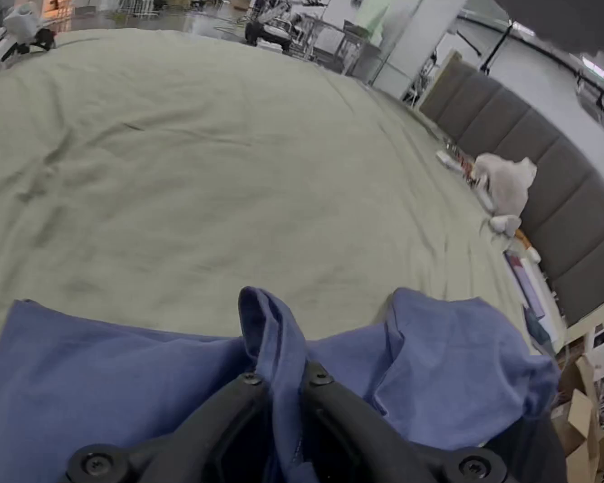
the spot at pixel column 258, row 140 range from camera (cm)	30.6
measured distance the spot at pixel column 284, row 39 to the spot at pixel column 282, row 430 (cm)	412.5
the spot at pixel column 412, row 359 distance from lens (cm)	17.2
the spot at pixel column 310, row 405 z-depth (cm)	7.0
the spot at pixel column 284, row 39 behind the spot at pixel column 222, row 359 (depth) (cm)	282.0
camera depth of the spot at pixel column 225, row 124 (cm)	30.2
depth to the spot at pixel column 282, row 430 (cm)	7.6
